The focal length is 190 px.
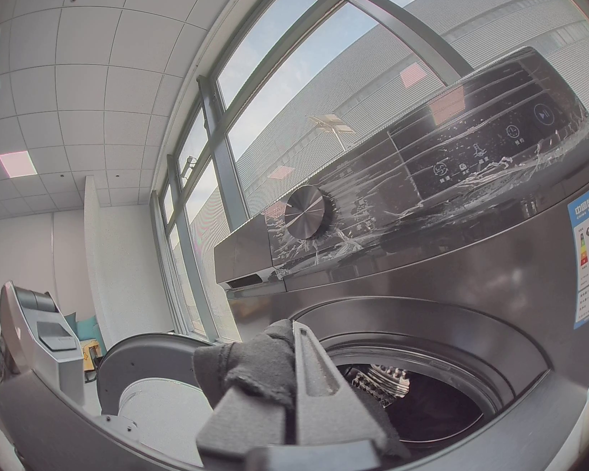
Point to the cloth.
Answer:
(257, 366)

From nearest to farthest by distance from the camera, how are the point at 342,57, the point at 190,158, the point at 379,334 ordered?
the point at 379,334 < the point at 342,57 < the point at 190,158

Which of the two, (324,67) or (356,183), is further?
(324,67)

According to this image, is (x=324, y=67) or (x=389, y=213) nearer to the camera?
(x=389, y=213)

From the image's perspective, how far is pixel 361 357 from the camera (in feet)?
0.637

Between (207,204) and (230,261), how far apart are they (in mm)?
1811

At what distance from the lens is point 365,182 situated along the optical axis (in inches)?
6.51

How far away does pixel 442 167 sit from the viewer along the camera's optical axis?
0.384 feet

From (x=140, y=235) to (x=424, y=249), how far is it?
14.338 feet

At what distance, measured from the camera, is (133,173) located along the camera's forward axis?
2.529 m

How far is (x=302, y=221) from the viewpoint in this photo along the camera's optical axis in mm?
205

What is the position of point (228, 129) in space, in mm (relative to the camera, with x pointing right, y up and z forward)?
(-604, 980, 1504)

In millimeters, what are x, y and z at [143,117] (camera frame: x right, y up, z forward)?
(-1941, 1506, 1686)

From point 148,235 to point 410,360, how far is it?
14.258ft

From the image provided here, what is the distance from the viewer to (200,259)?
2.221m

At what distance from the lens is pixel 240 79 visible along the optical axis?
132.0cm

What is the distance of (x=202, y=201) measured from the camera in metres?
2.010

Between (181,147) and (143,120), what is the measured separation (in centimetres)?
71.8
